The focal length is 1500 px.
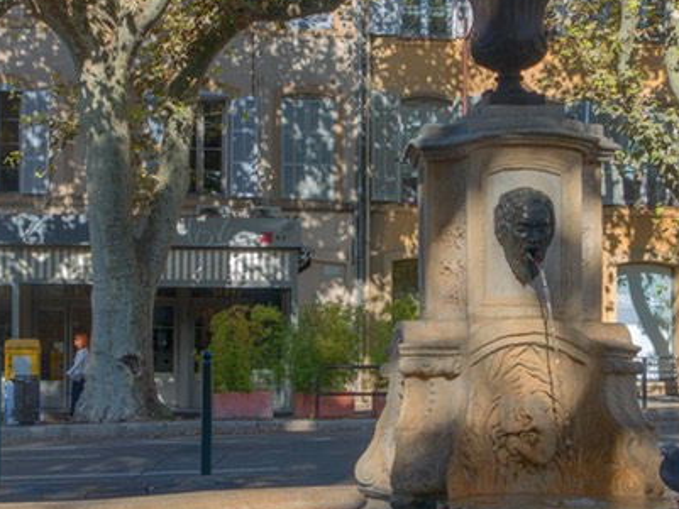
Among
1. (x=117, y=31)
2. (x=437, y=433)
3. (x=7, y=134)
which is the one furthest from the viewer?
(x=7, y=134)

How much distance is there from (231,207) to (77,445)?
34.9 ft

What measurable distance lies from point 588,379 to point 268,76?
2280 centimetres

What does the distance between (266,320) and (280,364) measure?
77cm

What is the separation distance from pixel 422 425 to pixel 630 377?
1007 millimetres

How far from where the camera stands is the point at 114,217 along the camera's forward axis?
71.0ft

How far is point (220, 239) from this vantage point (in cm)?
2727

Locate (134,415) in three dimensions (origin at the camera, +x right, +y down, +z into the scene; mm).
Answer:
(-2958, 2323, 21842)

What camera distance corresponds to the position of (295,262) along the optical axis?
2736 centimetres

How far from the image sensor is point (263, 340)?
23202 mm

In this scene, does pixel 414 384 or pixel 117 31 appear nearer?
pixel 414 384

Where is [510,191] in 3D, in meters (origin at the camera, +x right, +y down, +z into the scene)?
(0.81, -0.30, 7.08)

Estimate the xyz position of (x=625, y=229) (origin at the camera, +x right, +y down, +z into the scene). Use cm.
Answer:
(584, -52, 3038)

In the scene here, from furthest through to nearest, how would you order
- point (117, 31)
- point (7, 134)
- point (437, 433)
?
point (7, 134) → point (117, 31) → point (437, 433)

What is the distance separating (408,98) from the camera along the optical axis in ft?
98.0

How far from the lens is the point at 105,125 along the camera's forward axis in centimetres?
2134

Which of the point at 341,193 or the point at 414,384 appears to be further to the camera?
the point at 341,193

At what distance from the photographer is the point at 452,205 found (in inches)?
287

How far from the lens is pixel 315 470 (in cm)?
1414

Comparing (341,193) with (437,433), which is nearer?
(437,433)

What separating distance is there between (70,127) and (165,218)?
2696mm

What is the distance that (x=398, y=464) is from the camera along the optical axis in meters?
6.76

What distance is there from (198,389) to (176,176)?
671cm
